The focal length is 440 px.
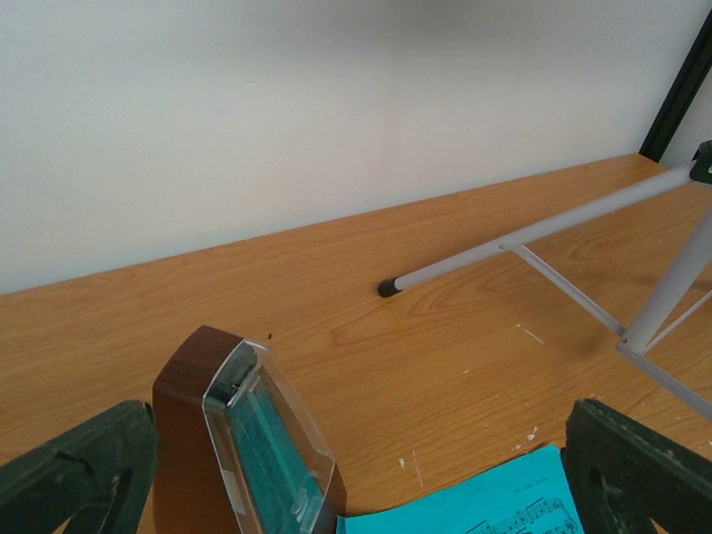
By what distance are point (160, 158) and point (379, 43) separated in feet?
0.91

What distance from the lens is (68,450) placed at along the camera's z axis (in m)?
0.07

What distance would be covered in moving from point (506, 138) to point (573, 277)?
0.25m

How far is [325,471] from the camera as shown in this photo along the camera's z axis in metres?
0.28

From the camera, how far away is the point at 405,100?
55.1 centimetres

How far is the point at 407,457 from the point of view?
35.6cm

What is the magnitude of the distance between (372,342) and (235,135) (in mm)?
276

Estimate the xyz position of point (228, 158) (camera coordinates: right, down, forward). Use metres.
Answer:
(-0.144, -0.127, 0.504)

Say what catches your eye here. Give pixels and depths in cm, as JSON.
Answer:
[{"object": "metronome", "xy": [250, 445], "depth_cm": 18.8}]

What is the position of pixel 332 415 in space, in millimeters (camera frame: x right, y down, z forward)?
(-18, 129, 383)

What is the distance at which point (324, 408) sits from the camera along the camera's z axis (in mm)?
387

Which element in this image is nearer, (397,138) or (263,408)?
(263,408)

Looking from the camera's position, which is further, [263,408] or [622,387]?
[622,387]

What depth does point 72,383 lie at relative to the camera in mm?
399

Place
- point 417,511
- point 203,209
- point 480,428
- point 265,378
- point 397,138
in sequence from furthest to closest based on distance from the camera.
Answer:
point 397,138 > point 203,209 > point 480,428 > point 417,511 > point 265,378

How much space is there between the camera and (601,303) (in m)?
0.50

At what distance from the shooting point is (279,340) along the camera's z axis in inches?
17.51

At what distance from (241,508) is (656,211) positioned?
710 millimetres
